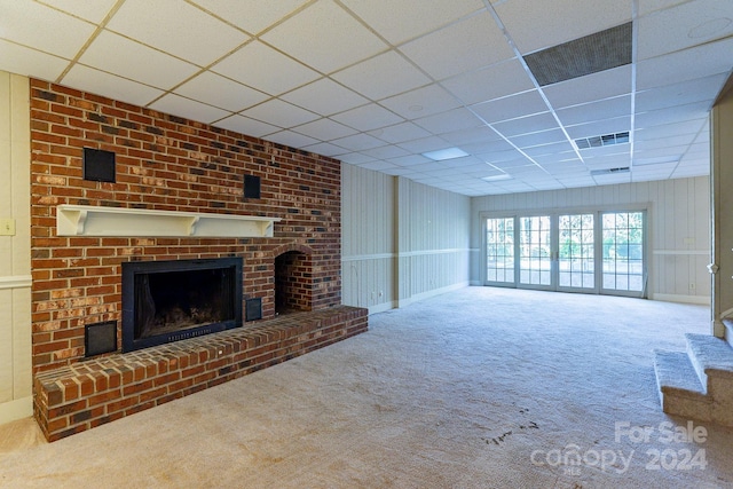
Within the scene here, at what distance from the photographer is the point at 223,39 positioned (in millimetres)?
2227

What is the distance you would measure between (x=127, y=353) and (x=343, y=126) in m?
3.01

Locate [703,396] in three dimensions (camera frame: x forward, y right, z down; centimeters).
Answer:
(255, 243, 110)

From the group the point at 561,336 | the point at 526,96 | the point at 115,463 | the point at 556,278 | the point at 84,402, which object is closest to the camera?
the point at 115,463

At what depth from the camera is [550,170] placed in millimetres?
6293

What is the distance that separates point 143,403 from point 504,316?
5.17 metres

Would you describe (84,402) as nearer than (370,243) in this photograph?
Yes

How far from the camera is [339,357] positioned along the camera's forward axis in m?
3.93

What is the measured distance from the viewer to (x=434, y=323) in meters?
5.48

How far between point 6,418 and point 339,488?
263cm

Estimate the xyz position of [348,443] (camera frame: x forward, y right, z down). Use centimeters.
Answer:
(227, -11, 128)

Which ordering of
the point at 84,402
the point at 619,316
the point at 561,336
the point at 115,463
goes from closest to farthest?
the point at 115,463 → the point at 84,402 → the point at 561,336 → the point at 619,316

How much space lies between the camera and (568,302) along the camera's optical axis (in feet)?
23.6

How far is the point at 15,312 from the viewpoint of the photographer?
265 centimetres

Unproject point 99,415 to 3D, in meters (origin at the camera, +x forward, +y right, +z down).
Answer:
(2.54, -1.92, 1.23)

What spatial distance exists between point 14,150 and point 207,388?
7.87 ft

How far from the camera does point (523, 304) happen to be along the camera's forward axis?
7.08 m

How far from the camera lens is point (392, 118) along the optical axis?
12.0ft

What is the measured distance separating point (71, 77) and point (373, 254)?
179 inches

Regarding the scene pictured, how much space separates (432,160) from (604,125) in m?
2.28

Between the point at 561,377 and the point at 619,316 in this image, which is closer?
the point at 561,377

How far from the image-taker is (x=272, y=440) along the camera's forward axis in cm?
232
